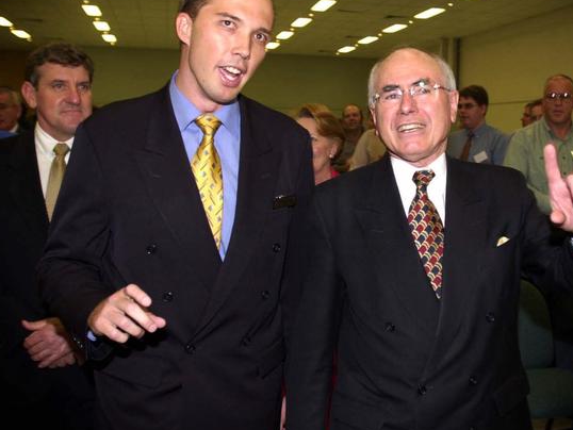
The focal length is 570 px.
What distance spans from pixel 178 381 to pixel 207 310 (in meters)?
0.21

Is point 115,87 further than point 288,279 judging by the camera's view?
Yes

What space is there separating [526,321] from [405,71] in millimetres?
2024

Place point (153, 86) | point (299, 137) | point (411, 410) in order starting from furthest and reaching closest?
point (153, 86), point (299, 137), point (411, 410)

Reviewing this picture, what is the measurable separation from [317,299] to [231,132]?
1.86 feet

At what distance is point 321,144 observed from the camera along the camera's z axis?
11.8 feet

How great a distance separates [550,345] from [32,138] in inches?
115

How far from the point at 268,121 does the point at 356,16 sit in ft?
42.2

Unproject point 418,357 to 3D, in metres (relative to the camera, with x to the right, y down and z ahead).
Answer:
(0.36, 0.39, 1.55)

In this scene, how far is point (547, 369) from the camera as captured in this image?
3211 millimetres

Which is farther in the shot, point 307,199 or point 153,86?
point 153,86

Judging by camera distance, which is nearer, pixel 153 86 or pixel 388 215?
pixel 388 215

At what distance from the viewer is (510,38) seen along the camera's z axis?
14.5m

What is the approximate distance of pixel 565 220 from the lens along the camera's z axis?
4.67ft

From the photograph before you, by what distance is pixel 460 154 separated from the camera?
620cm

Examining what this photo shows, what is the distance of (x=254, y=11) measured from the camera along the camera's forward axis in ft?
5.36

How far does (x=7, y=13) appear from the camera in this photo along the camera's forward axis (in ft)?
46.0

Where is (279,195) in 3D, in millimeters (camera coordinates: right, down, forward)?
(-20, -59, 1706)

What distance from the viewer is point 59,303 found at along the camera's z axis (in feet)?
4.88

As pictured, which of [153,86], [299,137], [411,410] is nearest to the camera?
[411,410]

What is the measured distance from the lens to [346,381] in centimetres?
165

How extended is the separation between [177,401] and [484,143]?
17.6ft

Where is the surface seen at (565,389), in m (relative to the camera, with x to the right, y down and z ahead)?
(1.49, 0.93, 3.00)
